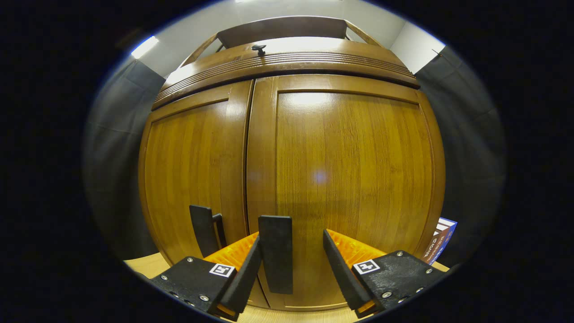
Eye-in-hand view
Operator: Is the camera closer to the point at x=330, y=146 than to the point at x=185, y=92? True or false?
Robot: True
Operator: Checking: how far is the point at x=288, y=170 from my camera right now? Answer in a sentence.
Robot: It's 15.8 cm away.
Operator: Depth estimate for the point at x=302, y=202, please. Tell me briefly.
Robot: Close to 15.2 cm.
Operator: Compute the depth of the point at x=370, y=98 in camera coordinates. Tell me briefly.
Robot: Around 14.8 cm.
Operator: I'd like to know the distance between the point at x=302, y=202 and the point at x=185, y=92. Tell me briefly.
Robot: Estimated: 30.0 cm.
